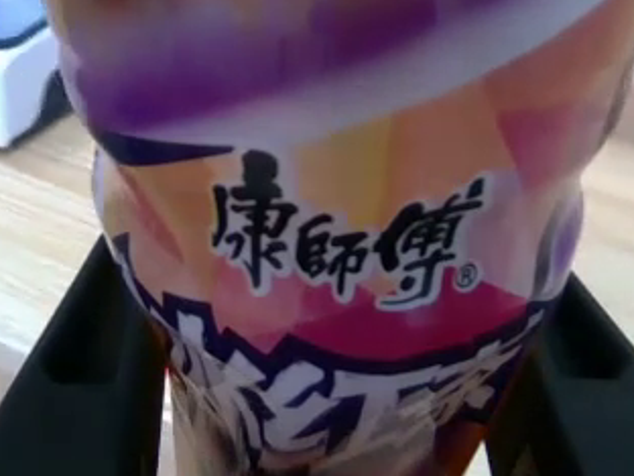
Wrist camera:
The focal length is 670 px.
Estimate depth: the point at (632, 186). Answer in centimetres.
41.2 centimetres

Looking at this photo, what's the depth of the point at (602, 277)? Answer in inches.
13.4 inches

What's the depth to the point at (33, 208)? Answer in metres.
0.321 metres

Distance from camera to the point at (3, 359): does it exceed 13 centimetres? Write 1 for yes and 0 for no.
1

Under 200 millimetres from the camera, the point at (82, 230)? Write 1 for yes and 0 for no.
0

